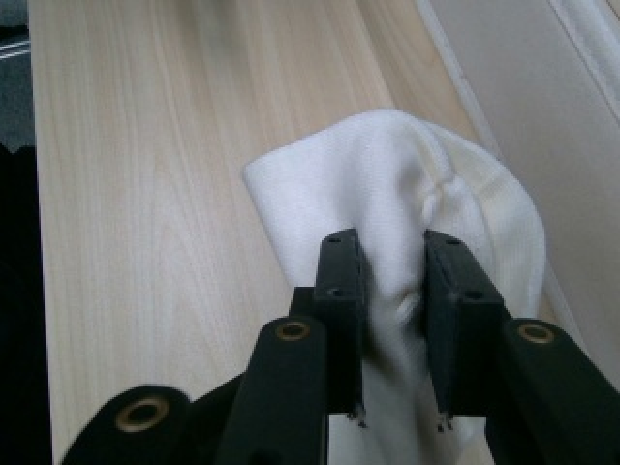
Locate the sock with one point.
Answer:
(394, 204)

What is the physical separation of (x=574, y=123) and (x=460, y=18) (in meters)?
0.10

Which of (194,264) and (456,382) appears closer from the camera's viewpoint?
(456,382)

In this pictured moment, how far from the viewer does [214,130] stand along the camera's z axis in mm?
248

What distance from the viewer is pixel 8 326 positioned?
302mm

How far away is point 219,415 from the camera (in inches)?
2.49

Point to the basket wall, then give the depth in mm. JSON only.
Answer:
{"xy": [558, 183], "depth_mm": 163}

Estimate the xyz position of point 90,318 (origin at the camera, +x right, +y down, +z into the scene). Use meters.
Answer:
(-0.110, 0.043, 0.221)

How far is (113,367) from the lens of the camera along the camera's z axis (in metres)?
0.21

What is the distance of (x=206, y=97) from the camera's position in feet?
0.84

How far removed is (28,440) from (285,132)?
261 millimetres

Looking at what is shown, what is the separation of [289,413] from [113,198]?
8.68 inches

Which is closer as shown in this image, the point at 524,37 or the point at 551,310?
the point at 524,37

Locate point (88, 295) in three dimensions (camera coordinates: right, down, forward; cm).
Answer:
(-11.3, 3.2, 22.5)

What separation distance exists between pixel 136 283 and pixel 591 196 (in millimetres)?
210

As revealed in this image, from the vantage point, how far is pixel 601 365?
16.8 cm

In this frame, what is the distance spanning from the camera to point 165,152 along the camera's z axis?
0.25 m

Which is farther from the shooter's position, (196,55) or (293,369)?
(196,55)

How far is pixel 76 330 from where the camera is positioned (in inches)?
8.65
